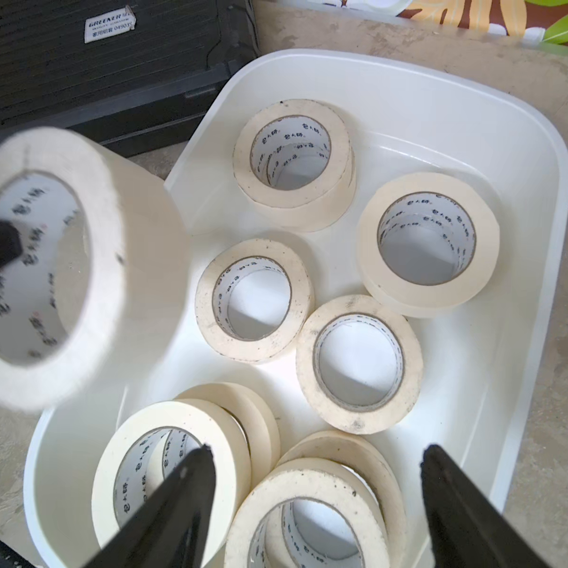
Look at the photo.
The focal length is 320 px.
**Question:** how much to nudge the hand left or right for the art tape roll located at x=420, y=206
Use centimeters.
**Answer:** It comes to 9.8 centimeters to the right.

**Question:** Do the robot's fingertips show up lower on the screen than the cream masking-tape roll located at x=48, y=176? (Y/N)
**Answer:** Y.

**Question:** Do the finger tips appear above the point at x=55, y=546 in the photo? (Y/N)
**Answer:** Y.

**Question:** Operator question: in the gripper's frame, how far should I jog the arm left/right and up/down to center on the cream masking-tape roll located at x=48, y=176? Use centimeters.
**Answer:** You'd move 11.7 centimeters to the left and 6.5 centimeters up.

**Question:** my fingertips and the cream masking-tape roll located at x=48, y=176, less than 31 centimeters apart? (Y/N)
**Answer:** Y

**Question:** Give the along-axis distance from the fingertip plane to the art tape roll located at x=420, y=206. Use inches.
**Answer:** That'd be 9.3 inches.

